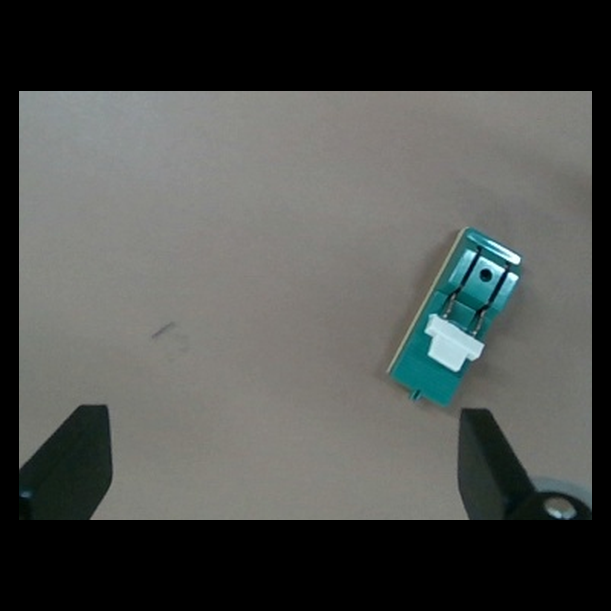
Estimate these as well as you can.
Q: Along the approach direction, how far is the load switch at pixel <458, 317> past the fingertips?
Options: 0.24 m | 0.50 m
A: 0.24 m
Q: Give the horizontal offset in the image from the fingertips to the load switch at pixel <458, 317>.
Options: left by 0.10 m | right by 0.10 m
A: right by 0.10 m
